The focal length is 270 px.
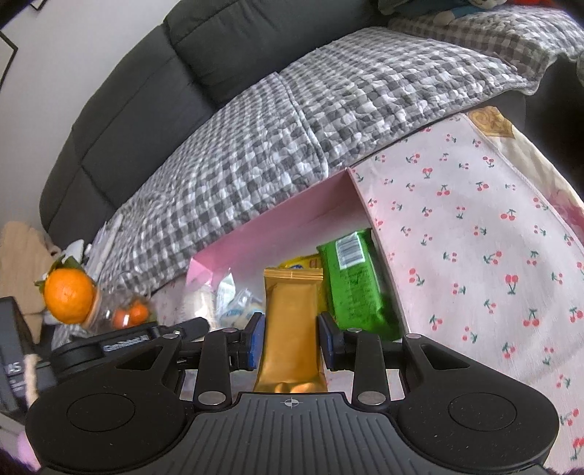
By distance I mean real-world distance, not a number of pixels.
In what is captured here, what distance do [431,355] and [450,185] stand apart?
0.23 metres

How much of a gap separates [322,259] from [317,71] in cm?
46.1

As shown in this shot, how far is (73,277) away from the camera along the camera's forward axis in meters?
0.33

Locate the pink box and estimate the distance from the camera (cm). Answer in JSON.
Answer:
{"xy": [263, 230], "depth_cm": 34.0}

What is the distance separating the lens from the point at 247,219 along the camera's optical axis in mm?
362

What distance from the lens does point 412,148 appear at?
0.940 ft

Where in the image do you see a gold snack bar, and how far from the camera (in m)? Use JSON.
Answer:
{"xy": [292, 322], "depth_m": 0.127}

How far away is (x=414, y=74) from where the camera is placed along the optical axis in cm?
28.1

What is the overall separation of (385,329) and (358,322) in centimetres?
2.1

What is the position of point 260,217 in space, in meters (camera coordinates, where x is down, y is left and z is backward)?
(-0.042, 0.039, -0.324)

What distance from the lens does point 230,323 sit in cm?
27.8

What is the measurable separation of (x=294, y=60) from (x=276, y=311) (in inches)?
28.05

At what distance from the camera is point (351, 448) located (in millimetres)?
41

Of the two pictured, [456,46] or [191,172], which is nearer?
[456,46]

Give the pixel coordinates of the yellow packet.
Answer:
[301,262]

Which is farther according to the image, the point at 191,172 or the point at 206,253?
the point at 191,172

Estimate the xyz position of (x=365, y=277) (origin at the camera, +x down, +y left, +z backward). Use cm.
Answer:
(1.9, -5.6, -20.3)

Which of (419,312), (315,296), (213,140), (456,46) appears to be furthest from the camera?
(213,140)

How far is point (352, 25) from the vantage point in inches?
20.75

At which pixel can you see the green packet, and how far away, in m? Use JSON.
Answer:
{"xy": [356, 280], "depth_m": 0.205}

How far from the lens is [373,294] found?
0.19 metres
